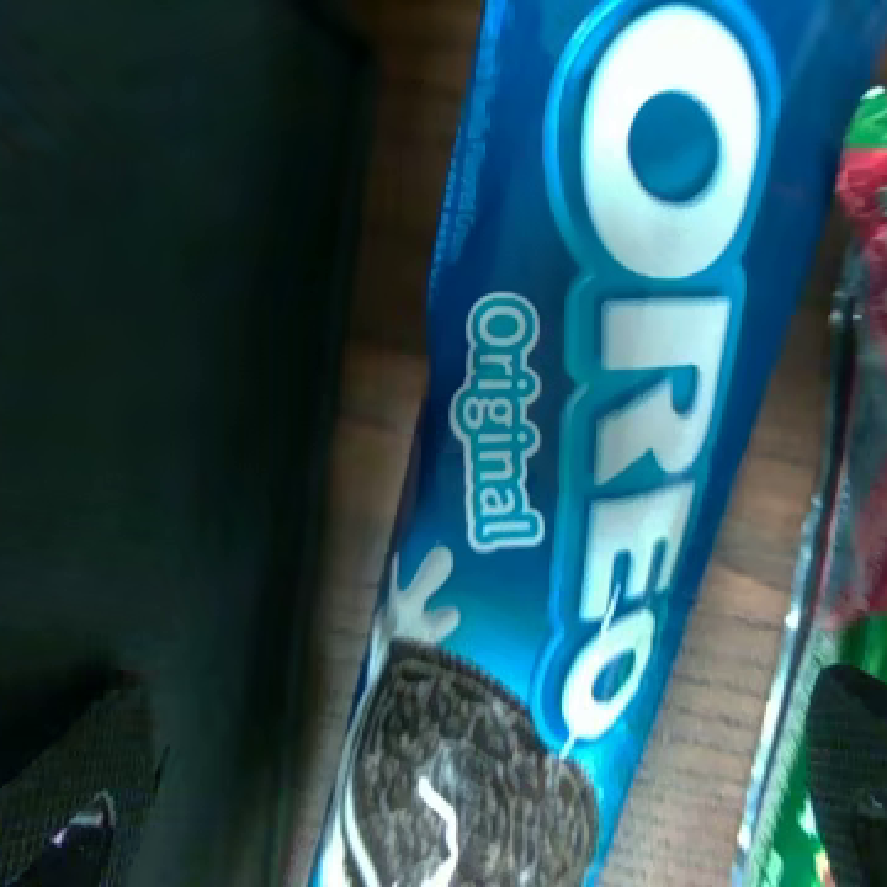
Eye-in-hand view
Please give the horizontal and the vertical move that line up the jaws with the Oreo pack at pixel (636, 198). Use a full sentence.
The end effector points straight at the Oreo pack at pixel (636, 198) after shifting 1.8 cm right and 5.9 cm up.
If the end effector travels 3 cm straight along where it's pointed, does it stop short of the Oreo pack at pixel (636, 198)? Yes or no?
no
